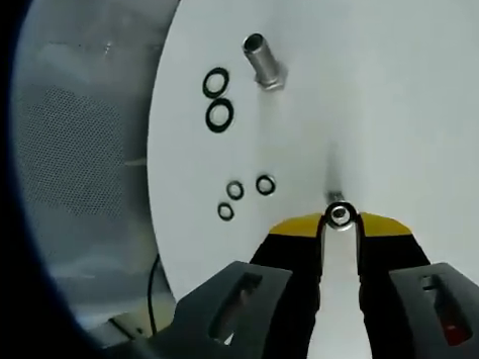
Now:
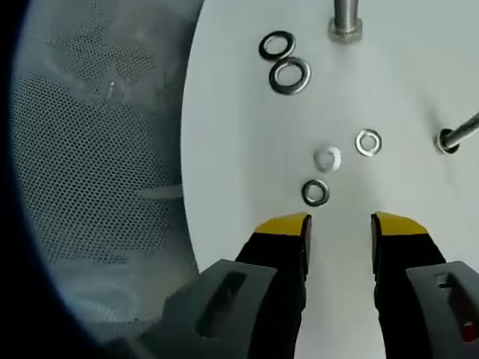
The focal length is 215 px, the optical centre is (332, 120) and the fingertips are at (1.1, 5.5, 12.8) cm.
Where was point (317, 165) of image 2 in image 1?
[229, 193]
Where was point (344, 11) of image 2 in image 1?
[260, 69]
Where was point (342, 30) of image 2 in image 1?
[263, 82]
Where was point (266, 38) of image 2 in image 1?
[209, 75]
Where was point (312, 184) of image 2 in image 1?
[225, 205]
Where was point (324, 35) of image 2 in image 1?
[254, 81]
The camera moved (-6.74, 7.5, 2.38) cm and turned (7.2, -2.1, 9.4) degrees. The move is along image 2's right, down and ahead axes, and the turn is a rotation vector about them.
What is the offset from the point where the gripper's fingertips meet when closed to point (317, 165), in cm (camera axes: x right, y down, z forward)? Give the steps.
Same point in image 1: (229, 193)
Lens distortion: too large to triangulate
Estimated depth ~ 14.7 cm
Right of the camera = (x - centre x) * depth / focal length = (317 - 332) * 14.7 / 215 = -1.0 cm
Down from the camera = (y - centre y) * depth / focal length = (165 - 120) * 14.7 / 215 = 3.1 cm
Offset = (right, down, depth) - fingertips = (-1.0, 3.1, 14.7) - (1.1, 5.5, 12.8) = (-2.1, -2.4, 1.9) cm
Between the fingers? no
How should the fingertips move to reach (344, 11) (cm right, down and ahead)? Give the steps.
Same point in image 1: (260, 69)
Lens distortion: too large to triangulate
Estimated depth ~ 15.1 cm
Right of the camera ~ 0.9 cm
Down from the camera ~ -8.4 cm
Offset = (right, down, depth) - fingertips = (0.9, -8.4, 15.1) - (1.1, 5.5, 12.8) = (-0.2, -13.9, 2.3) cm
Between the fingers? no
